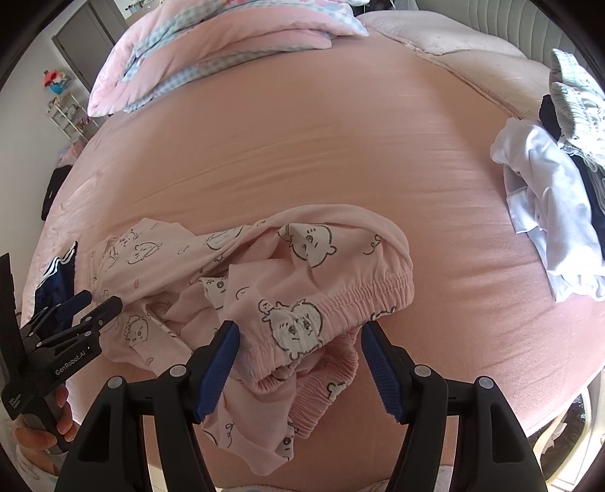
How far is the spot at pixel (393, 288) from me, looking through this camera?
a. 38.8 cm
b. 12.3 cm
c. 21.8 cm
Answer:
b
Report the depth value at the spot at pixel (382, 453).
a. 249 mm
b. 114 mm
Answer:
b
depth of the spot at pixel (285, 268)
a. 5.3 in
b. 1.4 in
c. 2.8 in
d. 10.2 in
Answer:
a
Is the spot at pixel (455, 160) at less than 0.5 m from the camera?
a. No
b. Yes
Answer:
b
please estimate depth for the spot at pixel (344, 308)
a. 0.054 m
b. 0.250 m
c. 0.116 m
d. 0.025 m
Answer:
c
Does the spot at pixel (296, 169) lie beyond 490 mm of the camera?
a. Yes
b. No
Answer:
b
